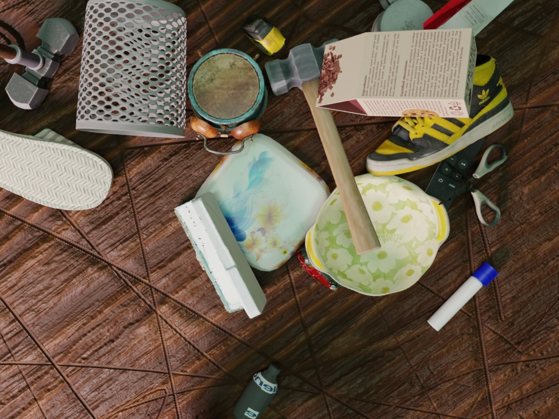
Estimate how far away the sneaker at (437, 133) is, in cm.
81.3
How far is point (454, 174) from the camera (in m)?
0.878
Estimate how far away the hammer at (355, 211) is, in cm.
82.7
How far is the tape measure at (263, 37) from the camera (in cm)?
84.4
